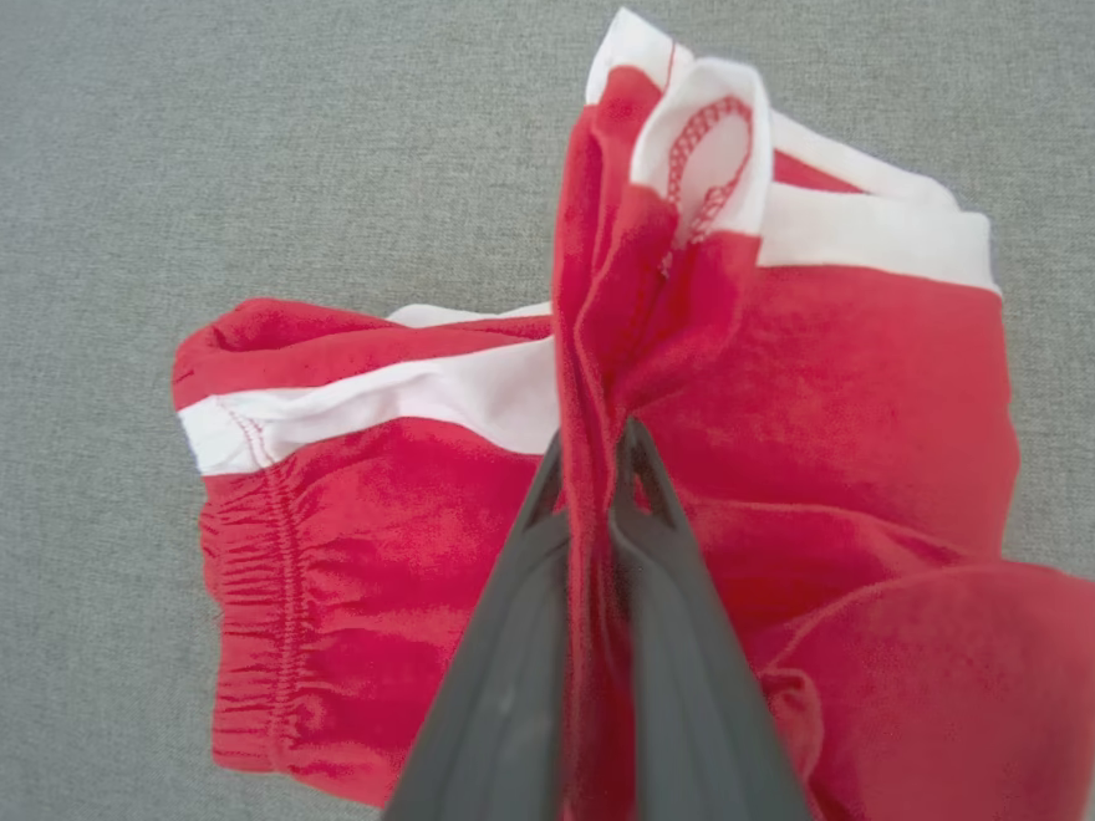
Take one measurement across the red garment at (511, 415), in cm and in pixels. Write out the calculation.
Actual size: about 19.7 cm
Edge pixels: (182, 415), (1007, 415)
Apparent size = 1007 - 182 = 825 px
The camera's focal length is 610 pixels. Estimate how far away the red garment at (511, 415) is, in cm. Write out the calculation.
Depth = focal length * actual size / apparent size = 610 * 19.7 / 825 = 14.6 cm
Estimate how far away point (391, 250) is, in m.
0.194
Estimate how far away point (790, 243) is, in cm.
14.7
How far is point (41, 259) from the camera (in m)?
0.217
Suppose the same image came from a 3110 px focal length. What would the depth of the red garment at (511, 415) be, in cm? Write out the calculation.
Depth = focal length * actual size / apparent size = 3110 * 19.7 / 825 = 74.3 cm
